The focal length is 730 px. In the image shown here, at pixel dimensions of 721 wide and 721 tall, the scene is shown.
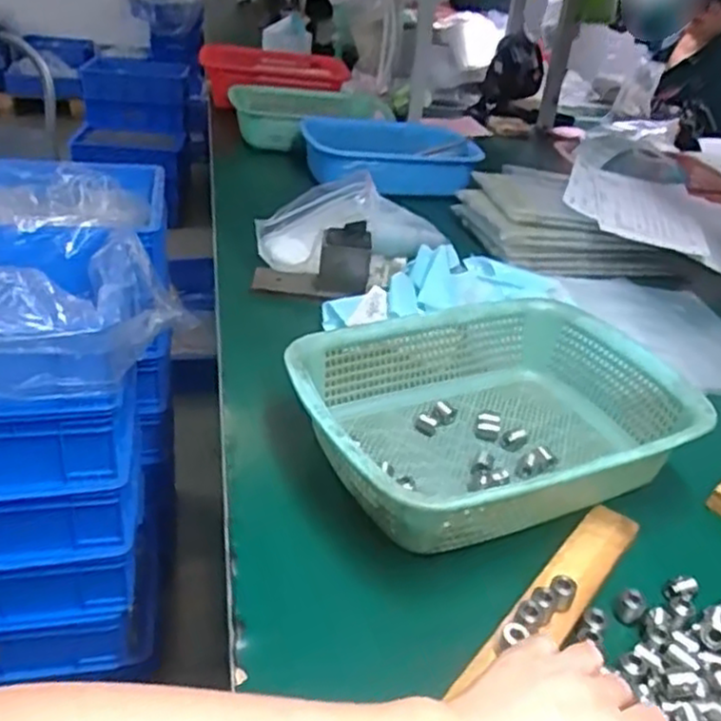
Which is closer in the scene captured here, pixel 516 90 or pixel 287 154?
pixel 287 154

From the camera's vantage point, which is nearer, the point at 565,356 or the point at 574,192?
the point at 565,356

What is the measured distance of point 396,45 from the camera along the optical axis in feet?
5.401

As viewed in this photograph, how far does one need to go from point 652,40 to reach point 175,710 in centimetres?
219.8

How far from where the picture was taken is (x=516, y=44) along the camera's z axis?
5.282 ft

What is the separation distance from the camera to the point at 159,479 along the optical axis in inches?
49.60

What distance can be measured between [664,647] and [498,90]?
143.8 centimetres

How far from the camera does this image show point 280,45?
1795mm

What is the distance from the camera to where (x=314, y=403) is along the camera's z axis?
0.512 meters

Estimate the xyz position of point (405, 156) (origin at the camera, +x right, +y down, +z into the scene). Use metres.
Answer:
(0.073, -0.328, 1.174)

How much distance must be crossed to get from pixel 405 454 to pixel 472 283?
1.150ft

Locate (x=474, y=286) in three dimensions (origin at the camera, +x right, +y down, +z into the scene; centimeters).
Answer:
(13.8, -8.9, 88.4)

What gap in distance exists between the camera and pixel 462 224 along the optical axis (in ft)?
3.525

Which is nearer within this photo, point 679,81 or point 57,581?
point 57,581

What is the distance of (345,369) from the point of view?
2.042 feet

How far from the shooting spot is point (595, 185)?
1005 mm

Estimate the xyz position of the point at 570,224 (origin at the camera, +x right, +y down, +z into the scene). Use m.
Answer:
(0.272, -0.176, 0.946)

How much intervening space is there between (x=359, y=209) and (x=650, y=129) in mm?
880

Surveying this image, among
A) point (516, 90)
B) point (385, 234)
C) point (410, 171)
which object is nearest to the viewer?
point (385, 234)

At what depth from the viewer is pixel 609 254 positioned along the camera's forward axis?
38.32 inches

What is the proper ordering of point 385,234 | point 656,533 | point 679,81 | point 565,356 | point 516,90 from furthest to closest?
point 679,81
point 516,90
point 385,234
point 565,356
point 656,533

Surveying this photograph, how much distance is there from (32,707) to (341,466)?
11.06 inches

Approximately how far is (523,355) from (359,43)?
4.527 feet
